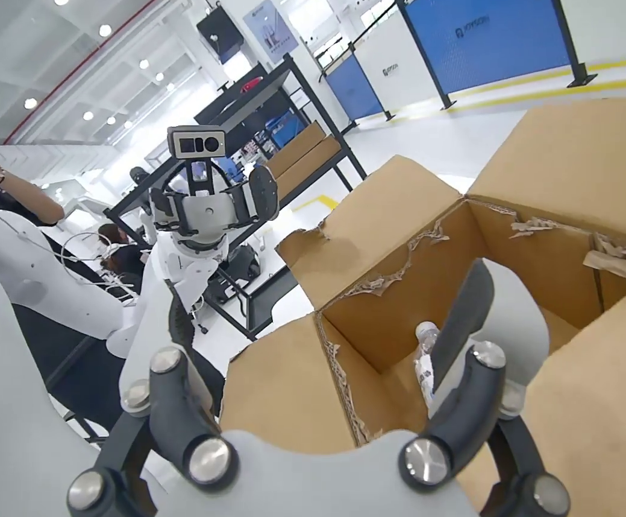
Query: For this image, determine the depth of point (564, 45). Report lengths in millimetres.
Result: 1577 millimetres
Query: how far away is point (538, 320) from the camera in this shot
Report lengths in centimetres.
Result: 7 centimetres
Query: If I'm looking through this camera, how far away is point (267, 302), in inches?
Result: 42 inches
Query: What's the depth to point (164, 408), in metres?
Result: 0.07 metres
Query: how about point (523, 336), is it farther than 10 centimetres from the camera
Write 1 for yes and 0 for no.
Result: 0
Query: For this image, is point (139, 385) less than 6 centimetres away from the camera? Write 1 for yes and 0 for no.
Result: 0
